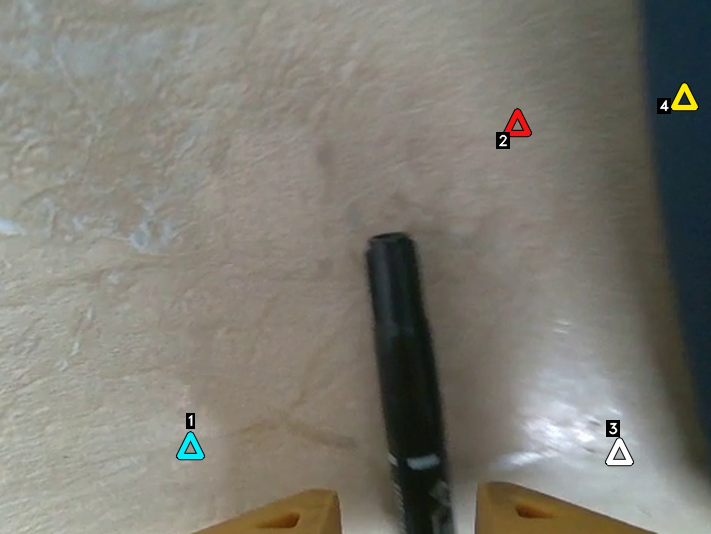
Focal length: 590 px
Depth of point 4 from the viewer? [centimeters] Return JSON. {"answer_cm": 8.1}
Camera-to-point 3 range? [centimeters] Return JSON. {"answer_cm": 10.0}
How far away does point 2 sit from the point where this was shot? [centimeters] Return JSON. {"answer_cm": 8.8}
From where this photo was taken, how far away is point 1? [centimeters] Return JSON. {"answer_cm": 9.8}
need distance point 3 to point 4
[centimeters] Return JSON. {"answer_cm": 6.0}
